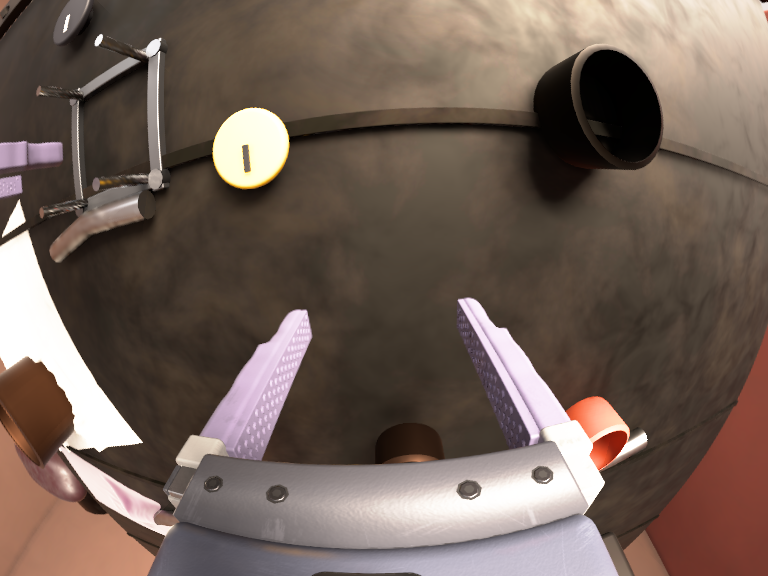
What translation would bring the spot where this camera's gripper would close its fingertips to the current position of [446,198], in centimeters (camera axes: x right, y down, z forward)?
(4.7, -8.3, 5.4)

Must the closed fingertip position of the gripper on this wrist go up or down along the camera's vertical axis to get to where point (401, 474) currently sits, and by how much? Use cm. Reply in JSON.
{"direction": "down", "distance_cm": 2.0}

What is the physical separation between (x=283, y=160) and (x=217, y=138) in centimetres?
5.6

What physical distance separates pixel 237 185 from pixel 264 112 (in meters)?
0.055

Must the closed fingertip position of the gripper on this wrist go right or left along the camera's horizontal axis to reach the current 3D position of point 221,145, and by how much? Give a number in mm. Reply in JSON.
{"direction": "left", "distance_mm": 116}

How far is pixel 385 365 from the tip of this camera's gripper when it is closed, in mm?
114

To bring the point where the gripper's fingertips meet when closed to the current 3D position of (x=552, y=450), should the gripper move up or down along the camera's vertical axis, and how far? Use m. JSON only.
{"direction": "down", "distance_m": 0.018}

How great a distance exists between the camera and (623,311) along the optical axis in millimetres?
253

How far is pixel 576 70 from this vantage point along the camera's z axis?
0.133 metres

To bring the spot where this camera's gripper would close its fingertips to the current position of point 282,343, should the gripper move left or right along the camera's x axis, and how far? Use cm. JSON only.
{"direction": "left", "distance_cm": 4.4}

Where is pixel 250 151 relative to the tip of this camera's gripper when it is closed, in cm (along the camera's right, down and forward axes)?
(-9.2, -11.2, 2.1)

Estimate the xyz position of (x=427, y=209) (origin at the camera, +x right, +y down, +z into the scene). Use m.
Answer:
(0.032, -0.058, 0.224)

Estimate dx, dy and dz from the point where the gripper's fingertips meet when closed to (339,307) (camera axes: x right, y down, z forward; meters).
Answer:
(-0.036, -0.001, 0.083)

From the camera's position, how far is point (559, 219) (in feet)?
0.736

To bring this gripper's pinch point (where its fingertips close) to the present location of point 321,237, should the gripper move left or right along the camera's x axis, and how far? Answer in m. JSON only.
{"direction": "left", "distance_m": 0.047}

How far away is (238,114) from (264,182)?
0.182 ft

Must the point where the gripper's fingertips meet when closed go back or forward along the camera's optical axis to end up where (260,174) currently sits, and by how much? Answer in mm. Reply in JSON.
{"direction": "forward", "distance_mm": 26}

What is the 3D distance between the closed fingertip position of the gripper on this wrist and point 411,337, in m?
0.099

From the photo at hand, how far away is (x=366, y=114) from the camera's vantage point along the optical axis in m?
0.193

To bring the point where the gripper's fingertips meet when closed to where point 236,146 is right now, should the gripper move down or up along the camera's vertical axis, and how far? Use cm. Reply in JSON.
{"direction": "up", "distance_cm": 11.7}
